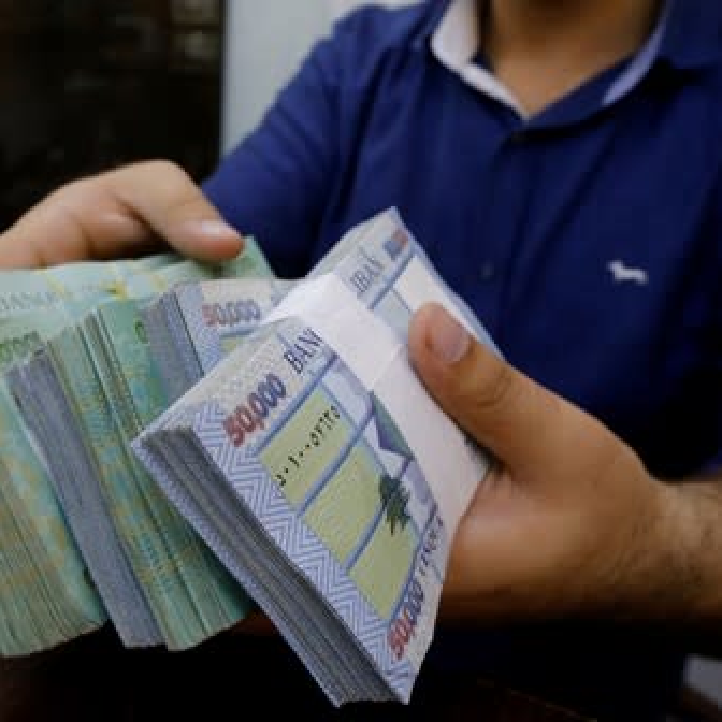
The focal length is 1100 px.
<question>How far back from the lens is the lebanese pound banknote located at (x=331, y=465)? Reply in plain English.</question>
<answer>From the viewpoint of this photo, the lebanese pound banknote located at (x=331, y=465) is 29.6 cm away.</answer>
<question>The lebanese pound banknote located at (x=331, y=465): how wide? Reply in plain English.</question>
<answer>Measured across, the lebanese pound banknote located at (x=331, y=465) comes to 12.0 cm.</answer>
